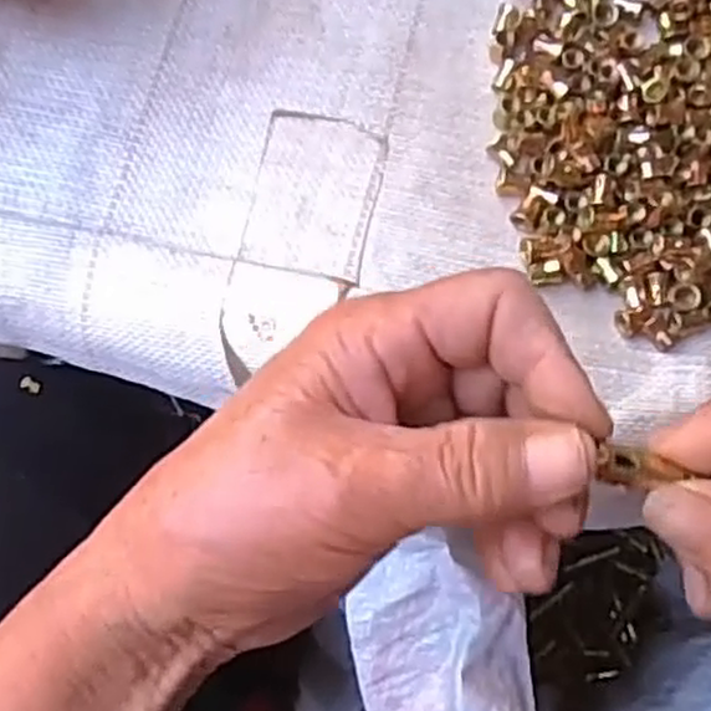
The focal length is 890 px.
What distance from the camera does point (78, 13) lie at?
0.33 meters

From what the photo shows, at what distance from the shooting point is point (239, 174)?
0.32 m

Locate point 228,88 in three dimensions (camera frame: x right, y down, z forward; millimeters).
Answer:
(-46, -98, 321)

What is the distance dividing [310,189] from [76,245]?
83 mm

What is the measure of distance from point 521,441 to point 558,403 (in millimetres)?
14

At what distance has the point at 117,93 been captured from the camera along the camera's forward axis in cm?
31.9

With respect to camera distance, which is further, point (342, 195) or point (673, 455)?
point (342, 195)

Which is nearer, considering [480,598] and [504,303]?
[504,303]

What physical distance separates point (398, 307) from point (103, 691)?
11.8 cm

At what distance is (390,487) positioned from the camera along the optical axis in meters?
0.20

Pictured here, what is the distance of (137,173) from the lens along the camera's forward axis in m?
0.31

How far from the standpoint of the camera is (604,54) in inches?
12.42

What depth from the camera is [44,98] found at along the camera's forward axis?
0.32m

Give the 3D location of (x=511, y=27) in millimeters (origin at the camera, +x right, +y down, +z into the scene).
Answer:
(57, -119, 313)

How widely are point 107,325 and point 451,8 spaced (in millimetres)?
173

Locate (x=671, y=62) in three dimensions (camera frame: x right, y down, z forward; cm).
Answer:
(11.5, -10.7, 31.3)

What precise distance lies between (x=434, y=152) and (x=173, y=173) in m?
0.09

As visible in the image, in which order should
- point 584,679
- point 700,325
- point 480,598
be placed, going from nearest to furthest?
point 700,325
point 480,598
point 584,679

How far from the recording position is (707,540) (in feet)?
0.67

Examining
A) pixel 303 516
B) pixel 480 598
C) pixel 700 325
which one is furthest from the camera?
pixel 480 598

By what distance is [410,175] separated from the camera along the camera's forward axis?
0.31 meters

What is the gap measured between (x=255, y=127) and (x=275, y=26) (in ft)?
0.14

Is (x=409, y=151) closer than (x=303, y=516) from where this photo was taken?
No
